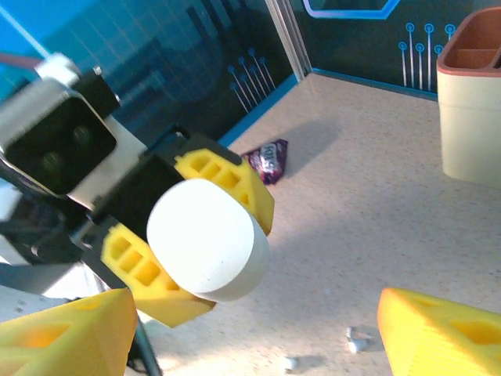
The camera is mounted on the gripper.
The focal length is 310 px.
Q: To get the holder seen at 470,117 out of the picture by the longest sideways route, do I slide it left or right?
A: Left
Q: Of the two sideways gaps around the holder seen at 470,117, is the gap to the left border the smaller one?
A: No
